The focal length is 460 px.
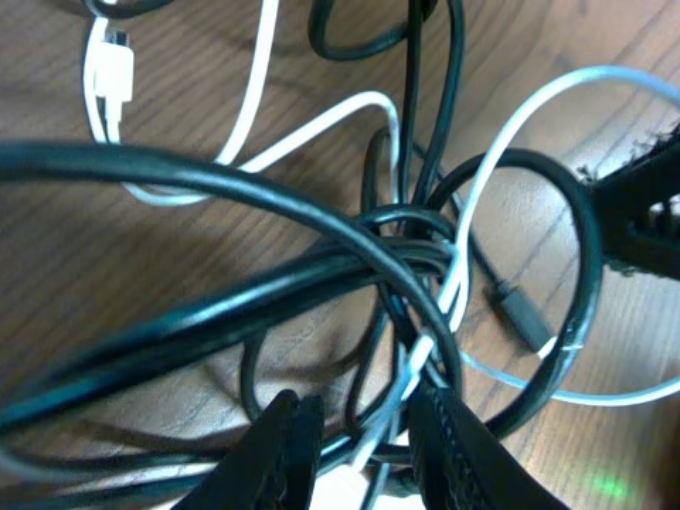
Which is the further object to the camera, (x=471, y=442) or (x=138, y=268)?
(x=138, y=268)

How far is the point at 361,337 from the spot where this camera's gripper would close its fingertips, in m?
0.08

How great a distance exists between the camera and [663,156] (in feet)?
0.32

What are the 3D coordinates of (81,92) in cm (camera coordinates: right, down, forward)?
(-8.2, -5.1, 15.0)

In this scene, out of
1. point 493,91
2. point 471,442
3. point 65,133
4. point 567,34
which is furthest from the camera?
point 567,34

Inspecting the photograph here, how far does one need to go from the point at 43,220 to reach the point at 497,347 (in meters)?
0.18

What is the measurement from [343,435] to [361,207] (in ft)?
0.28

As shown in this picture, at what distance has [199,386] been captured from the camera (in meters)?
0.15

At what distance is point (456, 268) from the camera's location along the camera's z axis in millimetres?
126

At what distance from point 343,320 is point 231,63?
0.344 feet

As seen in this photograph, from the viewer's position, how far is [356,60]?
0.649ft

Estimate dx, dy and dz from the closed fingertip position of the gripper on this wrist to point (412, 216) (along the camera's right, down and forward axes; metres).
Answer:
(0.016, -0.045, 0.035)

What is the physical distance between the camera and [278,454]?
0.07 meters

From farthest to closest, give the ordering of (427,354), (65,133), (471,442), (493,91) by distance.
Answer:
(493,91)
(65,133)
(427,354)
(471,442)

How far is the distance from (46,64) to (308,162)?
0.289ft

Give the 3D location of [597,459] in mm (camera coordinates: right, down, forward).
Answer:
(125, 99, 214)

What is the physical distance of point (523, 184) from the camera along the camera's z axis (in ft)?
0.75

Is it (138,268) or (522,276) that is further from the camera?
(522,276)

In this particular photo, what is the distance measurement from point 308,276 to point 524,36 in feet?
0.75

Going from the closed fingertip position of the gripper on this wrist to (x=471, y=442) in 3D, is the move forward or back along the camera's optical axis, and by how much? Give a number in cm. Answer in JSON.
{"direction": "back", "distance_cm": 2.4}

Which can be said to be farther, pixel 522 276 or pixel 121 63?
pixel 522 276

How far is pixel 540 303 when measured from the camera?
21.8cm

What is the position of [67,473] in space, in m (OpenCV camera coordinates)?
(-0.075, 0.060, 0.130)

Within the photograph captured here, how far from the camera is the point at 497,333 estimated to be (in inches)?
8.01

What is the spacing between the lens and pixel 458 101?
0.22m

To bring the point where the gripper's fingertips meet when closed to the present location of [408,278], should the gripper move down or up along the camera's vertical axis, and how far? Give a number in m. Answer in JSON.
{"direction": "up", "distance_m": 0.029}

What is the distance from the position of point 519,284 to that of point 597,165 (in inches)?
3.99
